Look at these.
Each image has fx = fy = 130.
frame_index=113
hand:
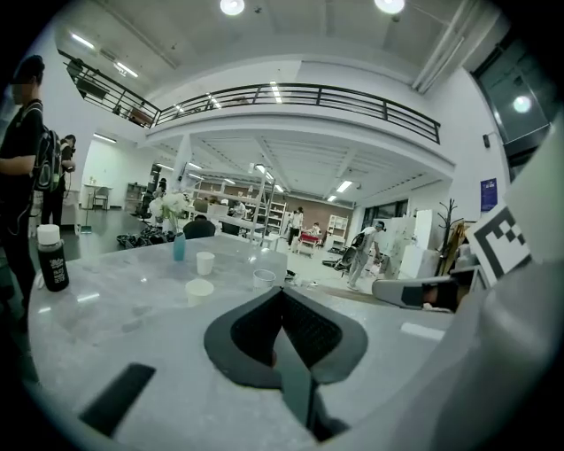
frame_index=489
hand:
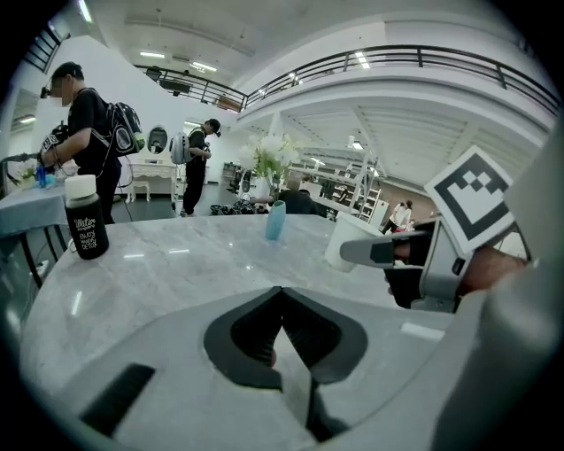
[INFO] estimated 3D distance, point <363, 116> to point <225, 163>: 4.52 metres
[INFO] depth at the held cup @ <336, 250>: 0.19 metres
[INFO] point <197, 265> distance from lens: 0.24 metres
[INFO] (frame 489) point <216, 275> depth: 0.24 metres
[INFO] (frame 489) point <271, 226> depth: 0.42 metres
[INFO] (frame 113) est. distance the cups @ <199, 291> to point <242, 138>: 3.47 metres
